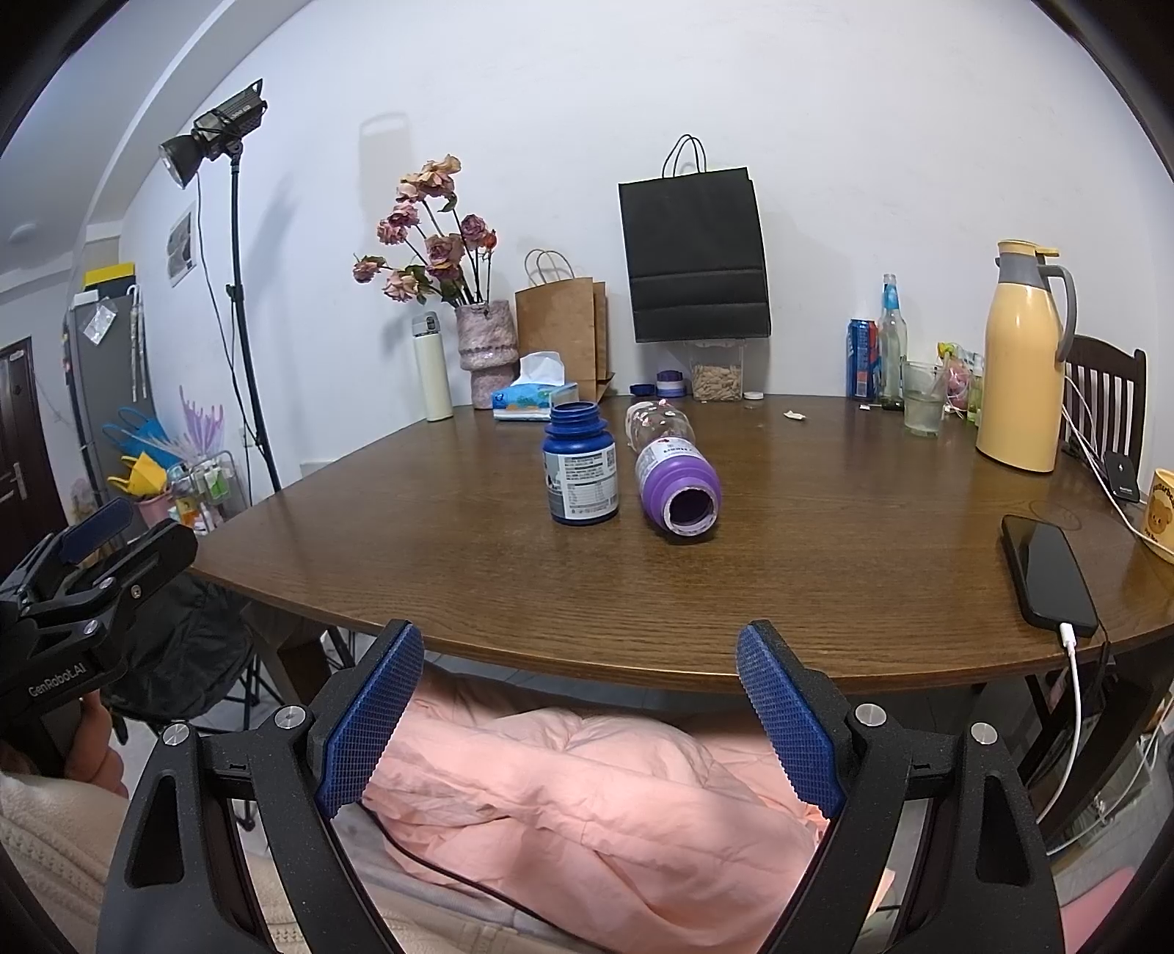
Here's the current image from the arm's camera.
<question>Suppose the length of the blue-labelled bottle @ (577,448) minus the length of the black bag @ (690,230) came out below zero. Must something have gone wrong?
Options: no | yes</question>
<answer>no</answer>
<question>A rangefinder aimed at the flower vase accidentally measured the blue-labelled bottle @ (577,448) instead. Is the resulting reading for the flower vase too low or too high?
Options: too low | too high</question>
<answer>too low</answer>
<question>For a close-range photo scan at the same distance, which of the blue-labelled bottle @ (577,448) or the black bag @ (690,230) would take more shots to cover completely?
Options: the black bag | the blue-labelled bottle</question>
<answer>the black bag</answer>
